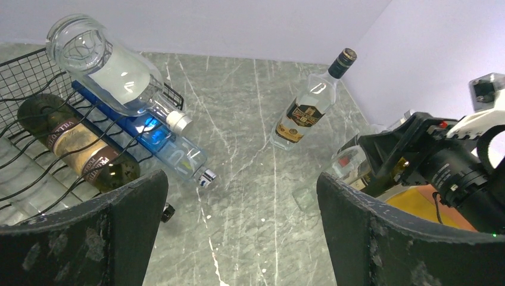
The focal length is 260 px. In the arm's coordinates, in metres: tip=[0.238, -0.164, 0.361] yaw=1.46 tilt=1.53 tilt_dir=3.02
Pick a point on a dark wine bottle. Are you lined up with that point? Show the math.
Dark wine bottle: at (118, 172)
Spot straight below the gripper: (166, 274)
Offset right in the picture ≈ -0.109 m
Offset up in the picture ≈ 0.128 m
Picture right, in the arm's axes = (cos(yaw), sin(yaw)) = (cos(1.46), sin(1.46)) = (0.111, 0.994)
Picture up, in the arm's axes = (-sin(yaw), cos(yaw)) = (-0.994, 0.111)
Move = offset right × picture right + offset up × picture up = -0.109 × (0.111, 0.994) + 0.128 × (-0.994, 0.111) = (-0.139, -0.094) m
Target = tip + move = (0.238, -0.164) + (-0.139, -0.094) = (0.099, -0.258) m
Distance to move = √((-0.139)² + (-0.094)²) = 0.168 m
Lined up (within 0.02 m)? 0.168 ≥ 0.02, so no
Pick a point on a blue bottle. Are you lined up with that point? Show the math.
Blue bottle: at (175, 151)
Spot straight below the gripper: (166, 274)
Offset right in the picture ≈ -0.030 m (as if seen from straight overhead; perspective puts the point's pixel right of the landing spot)
Offset up in the picture ≈ 0.182 m
Picture right, in the arm's axes = (cos(yaw), sin(yaw)) = (cos(1.46), sin(1.46)) = (0.111, 0.994)
Picture up, in the arm's axes = (-sin(yaw), cos(yaw)) = (-0.994, 0.111)
Move = offset right × picture right + offset up × picture up = -0.030 × (0.111, 0.994) + 0.182 × (-0.994, 0.111) = (-0.184, -0.010) m
Target = tip + move = (0.238, -0.164) + (-0.184, -0.010) = (0.054, -0.174) m
Distance to move = √((-0.184)² + (-0.010)²) = 0.184 m
Lined up (within 0.02 m)? 0.184 ≥ 0.02, so no
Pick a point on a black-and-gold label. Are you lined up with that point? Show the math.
Black-and-gold label: at (304, 114)
Spot straight below the gripper: (166, 274)
Offset right in the picture ≈ 0.203 m
Offset up in the picture ≈ 0.298 m
Picture right, in the arm's axes = (cos(yaw), sin(yaw)) = (cos(1.46), sin(1.46)) = (0.111, 0.994)
Picture up, in the arm's axes = (-sin(yaw), cos(yaw)) = (-0.994, 0.111)
Move = offset right × picture right + offset up × picture up = 0.203 × (0.111, 0.994) + 0.298 × (-0.994, 0.111) = (-0.274, 0.235) m
Target = tip + move = (0.238, -0.164) + (-0.274, 0.235) = (-0.036, 0.071) m
Distance to move = √((-0.274)² + 0.235²) = 0.361 m
Lined up (within 0.02 m)? 0.361 ≥ 0.02, so no
